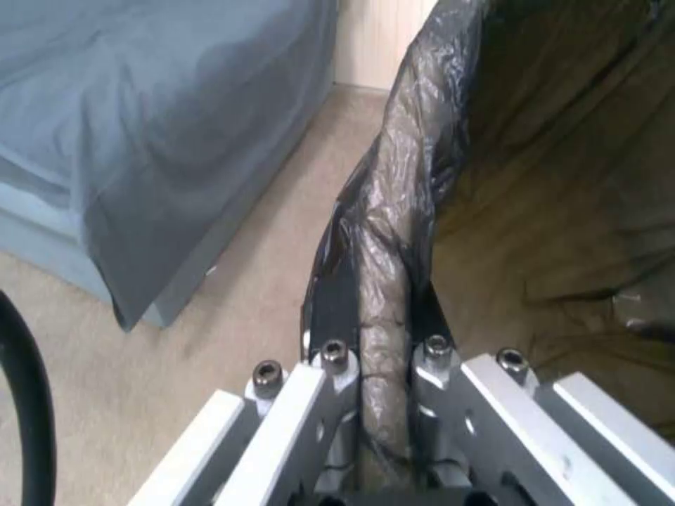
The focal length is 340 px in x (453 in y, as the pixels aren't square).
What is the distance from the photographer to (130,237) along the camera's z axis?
0.431 metres

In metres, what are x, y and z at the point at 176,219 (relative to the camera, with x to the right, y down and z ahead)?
(-0.233, -0.045, 0.507)

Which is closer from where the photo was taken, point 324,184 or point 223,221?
point 223,221

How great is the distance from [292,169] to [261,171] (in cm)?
16.3

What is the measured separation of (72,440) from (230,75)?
0.478 metres

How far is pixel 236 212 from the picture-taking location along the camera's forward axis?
73.5 centimetres

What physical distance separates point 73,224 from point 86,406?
0.889 ft

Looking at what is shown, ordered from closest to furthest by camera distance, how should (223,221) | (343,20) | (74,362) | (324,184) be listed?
(74,362)
(223,221)
(324,184)
(343,20)

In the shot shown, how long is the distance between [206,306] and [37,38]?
17.03 inches

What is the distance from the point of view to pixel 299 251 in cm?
71.4

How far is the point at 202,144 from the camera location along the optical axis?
0.526m

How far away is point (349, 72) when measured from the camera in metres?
1.103

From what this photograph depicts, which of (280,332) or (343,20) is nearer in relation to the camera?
(280,332)

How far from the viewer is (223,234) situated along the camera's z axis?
718 mm

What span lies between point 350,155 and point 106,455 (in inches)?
27.17

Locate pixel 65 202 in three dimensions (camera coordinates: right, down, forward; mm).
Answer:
(-306, -49, 388)

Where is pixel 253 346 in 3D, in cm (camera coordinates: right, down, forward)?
(-14.0, 11.1, 59.1)

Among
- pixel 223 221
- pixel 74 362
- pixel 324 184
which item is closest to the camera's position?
pixel 74 362

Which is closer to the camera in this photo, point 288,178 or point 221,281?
point 221,281

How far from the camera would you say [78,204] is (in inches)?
14.61

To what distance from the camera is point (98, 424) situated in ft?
1.693

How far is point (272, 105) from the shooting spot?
2.268ft

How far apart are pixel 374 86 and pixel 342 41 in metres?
0.142
